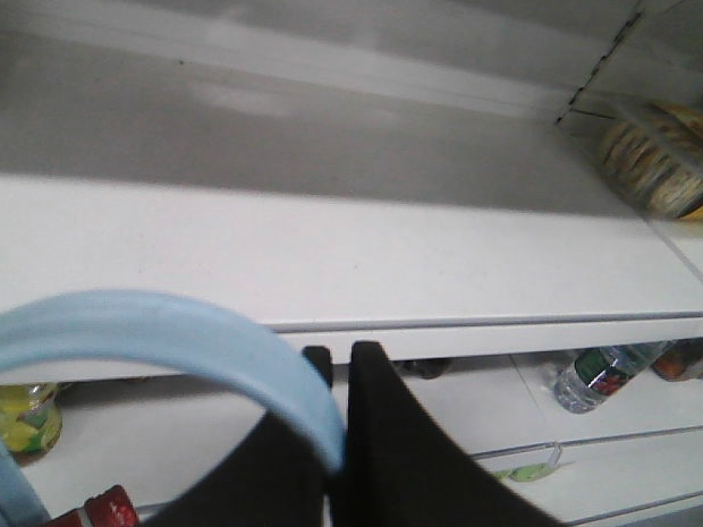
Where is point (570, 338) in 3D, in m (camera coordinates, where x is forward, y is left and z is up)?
(0.494, -0.191, -0.065)

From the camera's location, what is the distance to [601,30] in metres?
0.67

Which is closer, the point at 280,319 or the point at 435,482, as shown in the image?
the point at 435,482

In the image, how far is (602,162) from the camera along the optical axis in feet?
2.43

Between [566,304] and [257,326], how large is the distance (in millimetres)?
444

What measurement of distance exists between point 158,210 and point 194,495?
36.2cm

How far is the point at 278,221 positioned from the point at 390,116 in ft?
0.84

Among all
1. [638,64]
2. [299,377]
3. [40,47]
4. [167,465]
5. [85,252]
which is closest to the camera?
[299,377]

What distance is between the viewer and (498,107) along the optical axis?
2.354 feet

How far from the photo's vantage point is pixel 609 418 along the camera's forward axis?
0.83 m

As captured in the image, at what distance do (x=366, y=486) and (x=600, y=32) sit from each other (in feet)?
2.38

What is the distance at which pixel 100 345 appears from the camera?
9.8 centimetres

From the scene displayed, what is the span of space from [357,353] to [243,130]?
433mm

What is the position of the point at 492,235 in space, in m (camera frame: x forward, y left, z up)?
(0.541, -0.136, 0.028)

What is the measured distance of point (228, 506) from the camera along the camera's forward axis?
0.06 m

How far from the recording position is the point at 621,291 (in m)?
0.55

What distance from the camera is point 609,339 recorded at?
518 mm

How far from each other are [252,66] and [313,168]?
158 mm

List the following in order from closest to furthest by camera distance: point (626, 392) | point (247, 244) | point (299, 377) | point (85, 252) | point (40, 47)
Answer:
point (299, 377) < point (85, 252) < point (247, 244) < point (40, 47) < point (626, 392)

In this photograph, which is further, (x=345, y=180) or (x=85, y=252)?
(x=345, y=180)

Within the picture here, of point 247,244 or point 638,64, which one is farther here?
point 638,64

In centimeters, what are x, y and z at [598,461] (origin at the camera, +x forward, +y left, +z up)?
(89.5, -38.4, -30.9)

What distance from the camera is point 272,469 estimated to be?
0.234ft
